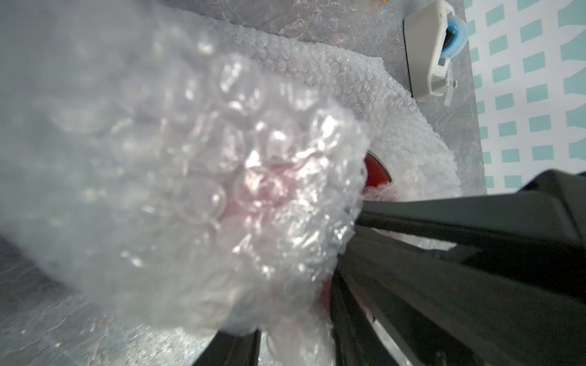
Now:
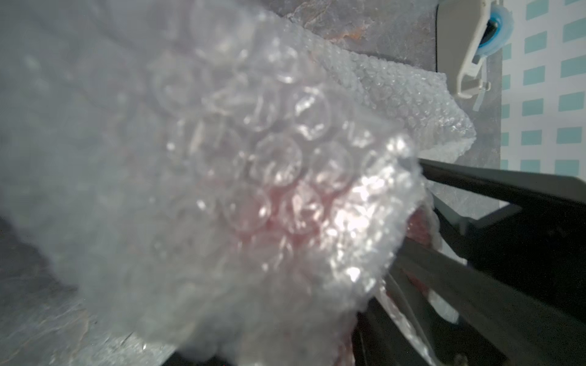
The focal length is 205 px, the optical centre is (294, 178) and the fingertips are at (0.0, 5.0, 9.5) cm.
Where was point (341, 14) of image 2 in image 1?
[318, 33]
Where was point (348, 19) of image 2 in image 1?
[325, 36]
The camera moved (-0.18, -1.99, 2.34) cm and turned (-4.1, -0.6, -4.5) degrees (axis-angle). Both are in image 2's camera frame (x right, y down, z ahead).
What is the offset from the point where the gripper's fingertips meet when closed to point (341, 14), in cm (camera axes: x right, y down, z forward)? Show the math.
Same point in image 1: (318, 33)
Lens distortion: small
Without the rotation = (318, 33) rotated by (4.1, 0.6, 4.5) degrees = (334, 12)
Shift in x = 334 - 341 = -7 px, too small to triangulate
Depth ~ 17.2 cm
Right of the camera ~ 4.0 cm
Down from the camera ~ -12.9 cm
From the fingertips = (right, down, depth) - fingertips = (4.0, -12.9, 17.2) - (0.0, 5.0, 9.5) = (4.0, -17.9, 7.7) cm
Would closing now pinch that exact spot? no
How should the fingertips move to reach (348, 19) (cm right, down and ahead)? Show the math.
Same point in image 1: (325, 36)
Lens distortion: small
Without the rotation = (325, 36) rotated by (4.1, 0.6, 4.5) degrees = (341, 16)
Shift in x = 341 - 348 = -7 px, too small to triangulate
Depth ~ 17.7 cm
Right of the camera ~ 4.7 cm
Down from the camera ~ -12.9 cm
From the fingertips = (right, down, depth) - fingertips = (4.7, -12.9, 17.7) - (0.0, 5.0, 9.5) = (4.7, -17.9, 8.2) cm
Would closing now pinch that exact spot? no
